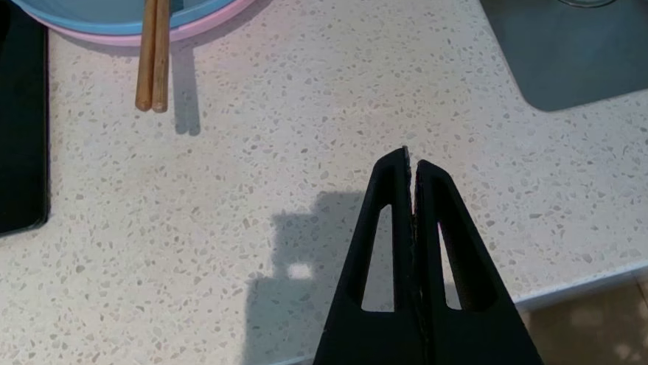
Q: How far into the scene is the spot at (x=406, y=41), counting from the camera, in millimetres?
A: Approximately 312 mm.
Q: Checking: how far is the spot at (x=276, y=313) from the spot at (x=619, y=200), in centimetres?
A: The distance is about 19.9 cm.
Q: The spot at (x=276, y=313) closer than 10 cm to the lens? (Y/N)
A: N
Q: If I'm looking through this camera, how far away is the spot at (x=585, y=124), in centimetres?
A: It's roughly 27.5 cm from the lens.
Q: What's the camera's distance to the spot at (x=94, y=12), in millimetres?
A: The camera is 324 mm from the spot at (x=94, y=12).
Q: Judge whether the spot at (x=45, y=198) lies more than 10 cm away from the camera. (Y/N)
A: Y
